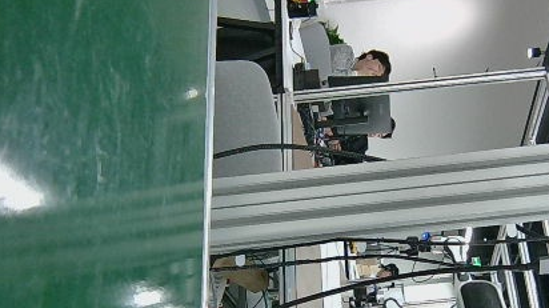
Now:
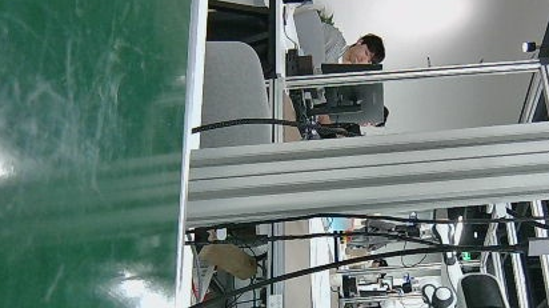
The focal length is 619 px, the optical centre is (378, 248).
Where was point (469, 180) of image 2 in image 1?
[480, 202]
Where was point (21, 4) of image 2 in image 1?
[55, 68]
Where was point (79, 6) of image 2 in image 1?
[105, 60]
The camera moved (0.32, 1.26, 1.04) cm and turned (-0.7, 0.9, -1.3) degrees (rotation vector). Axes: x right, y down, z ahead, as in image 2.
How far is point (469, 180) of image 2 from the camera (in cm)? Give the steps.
Match in image 1: (480, 202)
Lens distortion: small
With the camera's turn undone = (480, 202) rotated by (0.7, -0.9, 1.3) degrees = (471, 197)
Disparity in y = 197 - 180 = 17 px
Pixels from centre = 197 - 248 = -51 px
Depth = (focal length · move down - pixels from centre · move ahead) / disparity = (619 · 1.26 - (-51) · 1.04) / 17 = (779.94 - (-53.04)) / 17 = 832.98 / 17 = 49.0 cm
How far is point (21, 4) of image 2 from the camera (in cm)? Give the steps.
Match in image 1: (55, 68)
Lens distortion: small
With the camera's turn undone = (55, 68) rotated by (0.7, -0.9, 1.3) degrees = (46, 51)
Disparity in y = 51 - 4 = 47 px
Pixels from centre = 51 - 248 = -197 px
Depth = (focal length · move down - pixels from centre · move ahead) / disparity = (619 · 1.26 - (-197) · 1.04) / 47 = (779.94 - (-204.88)) / 47 = 984.82 / 47 = 21.0 cm
